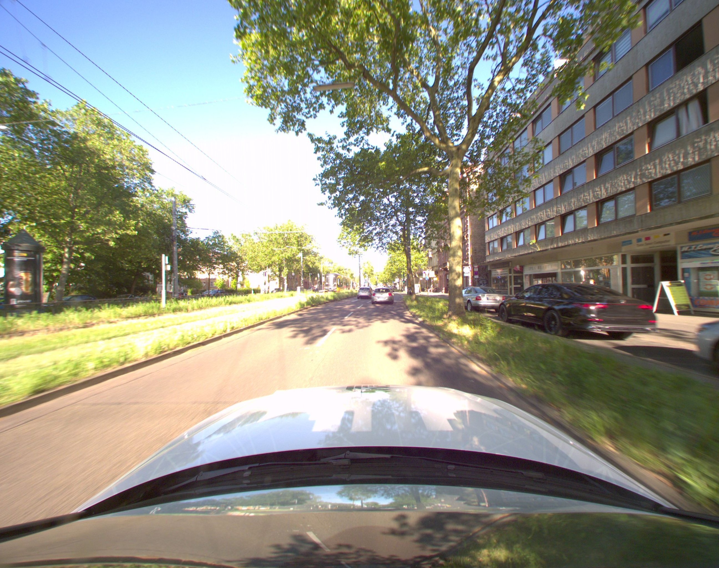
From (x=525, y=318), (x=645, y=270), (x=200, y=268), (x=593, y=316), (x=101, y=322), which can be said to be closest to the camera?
(x=593, y=316)

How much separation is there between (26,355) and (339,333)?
7.21 meters

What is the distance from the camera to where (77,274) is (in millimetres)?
30875

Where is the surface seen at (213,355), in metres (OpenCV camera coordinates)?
(-3.43, 1.63, 6.13)

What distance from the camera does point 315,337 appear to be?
7.99 meters

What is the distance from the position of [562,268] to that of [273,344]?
66.1 feet

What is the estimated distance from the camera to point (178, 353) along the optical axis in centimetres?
610

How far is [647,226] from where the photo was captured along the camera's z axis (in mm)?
12825

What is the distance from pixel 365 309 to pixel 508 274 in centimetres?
1659

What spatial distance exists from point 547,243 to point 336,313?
54.8 ft

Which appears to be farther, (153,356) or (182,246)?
(182,246)

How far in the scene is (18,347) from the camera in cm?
629

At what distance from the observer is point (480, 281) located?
1407 inches

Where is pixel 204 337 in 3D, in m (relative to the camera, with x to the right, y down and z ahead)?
(-4.37, 1.49, 7.36)

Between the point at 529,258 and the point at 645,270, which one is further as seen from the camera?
the point at 529,258

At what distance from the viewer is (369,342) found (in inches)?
282

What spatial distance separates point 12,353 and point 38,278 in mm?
16451

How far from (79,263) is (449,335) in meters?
40.0

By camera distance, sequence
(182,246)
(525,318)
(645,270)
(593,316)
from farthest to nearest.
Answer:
(182,246) → (645,270) → (525,318) → (593,316)

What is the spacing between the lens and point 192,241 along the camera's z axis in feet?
110

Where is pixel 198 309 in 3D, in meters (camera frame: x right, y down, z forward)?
(-10.75, 1.70, 17.44)

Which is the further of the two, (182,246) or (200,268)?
(200,268)

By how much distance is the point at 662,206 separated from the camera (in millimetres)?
12199
